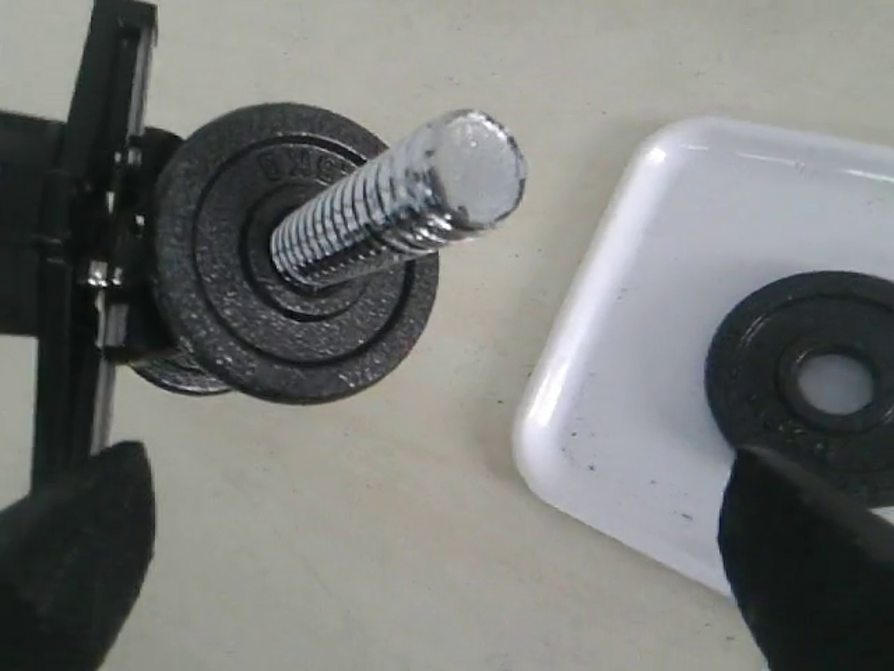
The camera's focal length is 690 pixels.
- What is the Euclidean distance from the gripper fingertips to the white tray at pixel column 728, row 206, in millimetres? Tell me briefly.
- Distance is 251 mm.
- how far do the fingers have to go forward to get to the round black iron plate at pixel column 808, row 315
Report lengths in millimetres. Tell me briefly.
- About 154 mm, forward only.
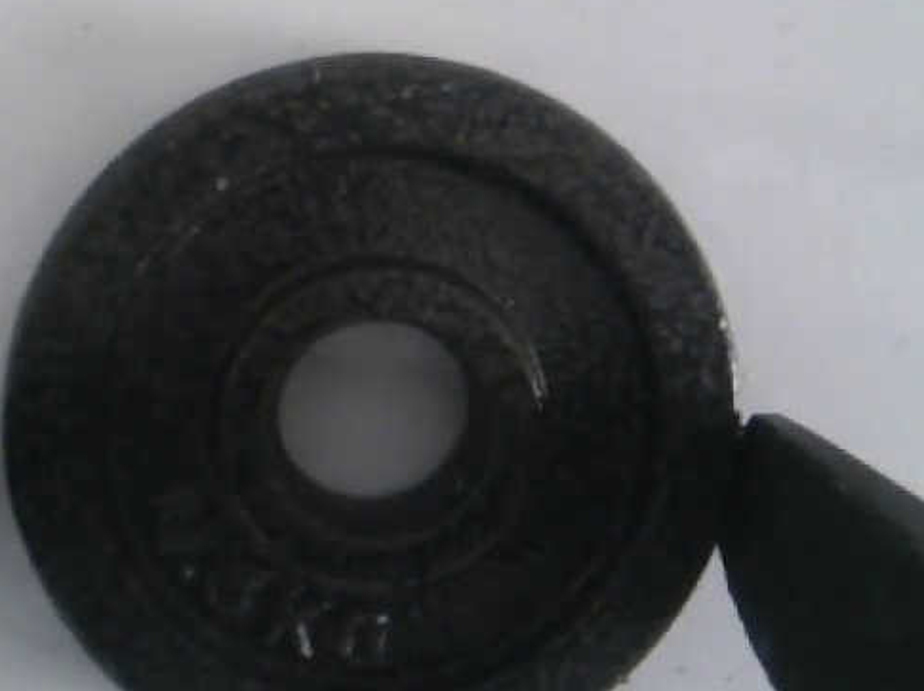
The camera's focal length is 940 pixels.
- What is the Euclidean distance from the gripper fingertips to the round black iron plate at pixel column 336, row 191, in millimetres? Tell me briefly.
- Distance is 37 mm.
